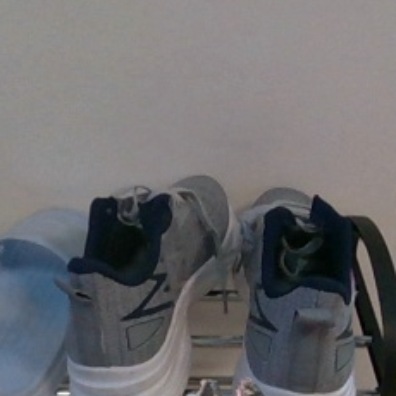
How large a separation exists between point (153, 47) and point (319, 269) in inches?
9.06

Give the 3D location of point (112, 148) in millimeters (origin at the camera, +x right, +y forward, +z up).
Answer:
(-77, 618, 44)

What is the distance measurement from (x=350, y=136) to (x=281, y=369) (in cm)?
27.2

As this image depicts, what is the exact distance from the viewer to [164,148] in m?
0.617

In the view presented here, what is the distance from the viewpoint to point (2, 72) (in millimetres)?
584

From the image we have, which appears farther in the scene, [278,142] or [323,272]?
[278,142]

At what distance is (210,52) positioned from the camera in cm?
57.2

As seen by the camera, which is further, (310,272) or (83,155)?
(83,155)

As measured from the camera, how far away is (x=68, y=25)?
22.12 inches

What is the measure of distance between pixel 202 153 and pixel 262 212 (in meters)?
0.156

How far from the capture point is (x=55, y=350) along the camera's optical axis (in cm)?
48.9

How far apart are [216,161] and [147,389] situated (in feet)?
0.827

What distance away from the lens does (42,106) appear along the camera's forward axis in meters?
0.598

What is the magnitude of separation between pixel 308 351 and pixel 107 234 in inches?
6.39

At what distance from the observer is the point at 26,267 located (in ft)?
1.859

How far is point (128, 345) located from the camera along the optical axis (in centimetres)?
41.3

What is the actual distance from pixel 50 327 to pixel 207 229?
5.53 inches

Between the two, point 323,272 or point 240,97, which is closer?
point 323,272

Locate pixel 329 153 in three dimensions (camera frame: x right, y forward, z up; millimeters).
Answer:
(117, 619, 38)

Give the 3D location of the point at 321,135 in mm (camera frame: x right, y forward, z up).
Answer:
(107, 609, 54)

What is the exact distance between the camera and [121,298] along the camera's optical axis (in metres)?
0.401
